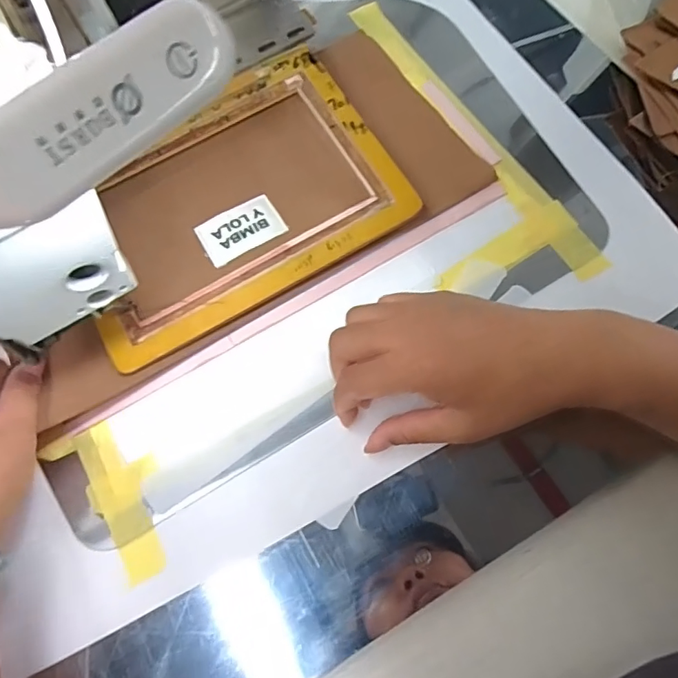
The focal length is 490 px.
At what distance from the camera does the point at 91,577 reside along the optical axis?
29.0 centimetres

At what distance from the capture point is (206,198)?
14.59 inches

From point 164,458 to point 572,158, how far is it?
13.87 inches

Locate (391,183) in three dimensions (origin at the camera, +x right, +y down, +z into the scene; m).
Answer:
(0.037, -0.108, 0.344)

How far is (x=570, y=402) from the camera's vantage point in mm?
251

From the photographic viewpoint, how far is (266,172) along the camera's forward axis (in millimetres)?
373

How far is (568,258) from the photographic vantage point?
0.34m

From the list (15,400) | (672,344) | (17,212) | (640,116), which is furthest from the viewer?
(640,116)

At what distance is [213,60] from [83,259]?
0.11m

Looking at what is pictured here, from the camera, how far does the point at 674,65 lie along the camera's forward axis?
34.3cm

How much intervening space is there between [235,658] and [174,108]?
27.9 centimetres

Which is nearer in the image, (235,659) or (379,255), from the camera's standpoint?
(235,659)

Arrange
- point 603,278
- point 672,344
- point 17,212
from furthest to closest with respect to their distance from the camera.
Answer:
point 603,278, point 672,344, point 17,212

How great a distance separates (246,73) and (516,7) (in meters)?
0.24

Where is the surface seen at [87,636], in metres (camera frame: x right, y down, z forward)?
(-0.142, 0.168, 0.278)

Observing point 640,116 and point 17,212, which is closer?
point 17,212

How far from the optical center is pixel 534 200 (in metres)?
0.35

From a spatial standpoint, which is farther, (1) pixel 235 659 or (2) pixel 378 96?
(2) pixel 378 96

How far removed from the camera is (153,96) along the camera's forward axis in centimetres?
15.1

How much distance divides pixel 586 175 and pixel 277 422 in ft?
0.92

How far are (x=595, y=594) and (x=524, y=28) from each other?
1.394 feet

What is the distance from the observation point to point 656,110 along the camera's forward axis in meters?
0.36

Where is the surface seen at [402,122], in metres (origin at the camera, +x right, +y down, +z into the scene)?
(0.049, -0.168, 0.382)
